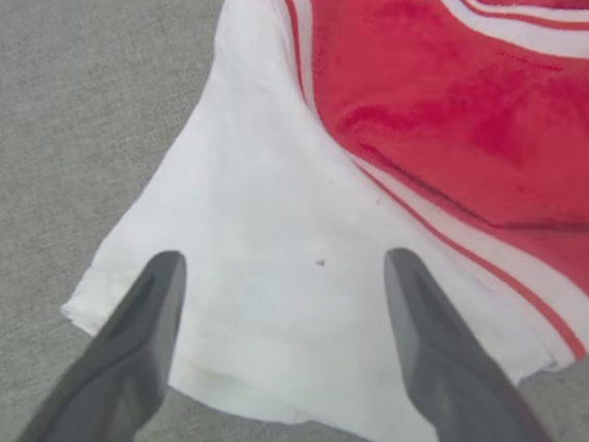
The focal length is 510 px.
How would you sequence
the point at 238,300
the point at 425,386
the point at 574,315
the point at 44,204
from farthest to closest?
the point at 44,204 → the point at 238,300 → the point at 574,315 → the point at 425,386

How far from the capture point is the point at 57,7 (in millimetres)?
233

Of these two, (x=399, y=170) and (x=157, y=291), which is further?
(x=399, y=170)

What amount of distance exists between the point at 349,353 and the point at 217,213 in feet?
0.196

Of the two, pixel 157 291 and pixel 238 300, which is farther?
pixel 238 300

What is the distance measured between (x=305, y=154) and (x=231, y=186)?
2.6 cm

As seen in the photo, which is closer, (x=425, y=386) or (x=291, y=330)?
(x=425, y=386)

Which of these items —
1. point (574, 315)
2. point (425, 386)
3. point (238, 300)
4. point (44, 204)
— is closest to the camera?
point (425, 386)

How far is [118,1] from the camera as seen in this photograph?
23.0 cm

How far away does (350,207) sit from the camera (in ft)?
0.498

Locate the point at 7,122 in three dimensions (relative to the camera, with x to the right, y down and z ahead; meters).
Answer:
(-0.116, -0.040, 0.208)

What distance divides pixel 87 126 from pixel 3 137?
35 mm

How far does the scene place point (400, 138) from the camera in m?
0.168

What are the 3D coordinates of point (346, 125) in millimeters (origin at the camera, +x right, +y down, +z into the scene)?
(17, -31, 169)

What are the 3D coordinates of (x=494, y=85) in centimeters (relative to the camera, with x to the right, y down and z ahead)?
(6.9, -4.7, 17.6)

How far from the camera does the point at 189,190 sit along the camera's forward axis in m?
0.168

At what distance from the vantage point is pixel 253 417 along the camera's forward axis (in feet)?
0.499

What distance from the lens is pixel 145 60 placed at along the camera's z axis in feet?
0.698

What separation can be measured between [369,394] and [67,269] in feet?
0.364

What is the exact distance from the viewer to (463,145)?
0.538ft

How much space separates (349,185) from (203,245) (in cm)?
5.0

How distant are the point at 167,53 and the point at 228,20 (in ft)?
0.199

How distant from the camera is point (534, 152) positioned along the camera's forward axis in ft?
0.499
